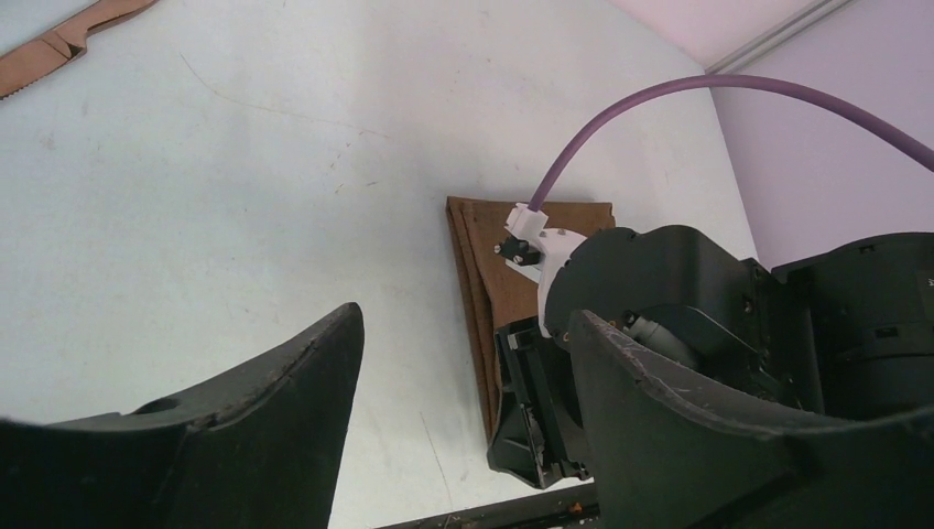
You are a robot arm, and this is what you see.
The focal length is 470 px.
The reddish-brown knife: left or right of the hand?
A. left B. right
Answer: A
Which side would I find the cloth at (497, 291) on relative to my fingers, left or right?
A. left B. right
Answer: B
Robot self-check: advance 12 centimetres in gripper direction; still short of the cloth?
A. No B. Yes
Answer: B
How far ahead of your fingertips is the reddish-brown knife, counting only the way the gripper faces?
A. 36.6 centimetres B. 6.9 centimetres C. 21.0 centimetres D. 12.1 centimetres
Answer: C
